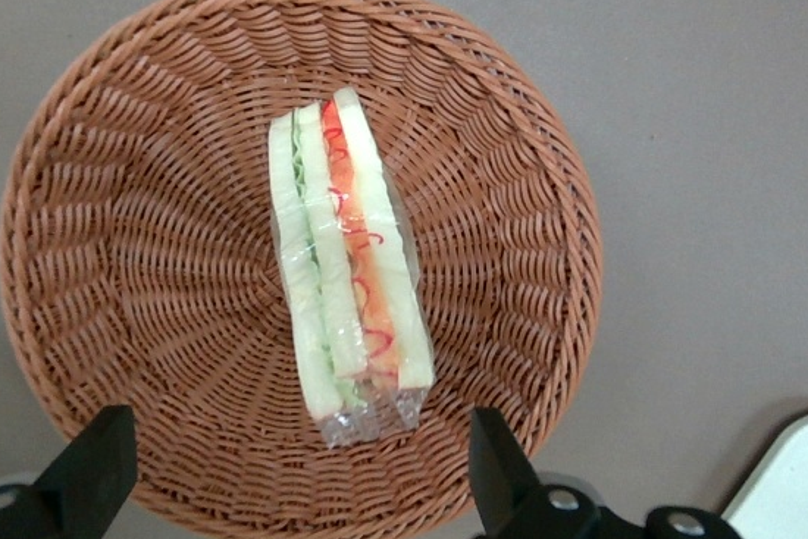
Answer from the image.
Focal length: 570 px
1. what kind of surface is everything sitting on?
it's a plain, smooth grey surface.
2. For the point located at (789, 498), what's the left/right correction for the gripper?
Right by 28.1 cm.
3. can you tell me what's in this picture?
a sandwich in clear plastic wrap is lying in a round woven basket, with two black gripper fingers at the bottom of the view.
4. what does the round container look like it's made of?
it looks like woven wicker or something similar.
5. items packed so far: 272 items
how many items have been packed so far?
272 items
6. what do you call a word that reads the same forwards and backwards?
it's called a palindrome.
7. In the wrist camera's image, what's the vertical gap between the point located at (789, 498) and the gripper's pointing direction?
Down by 13.8 cm.
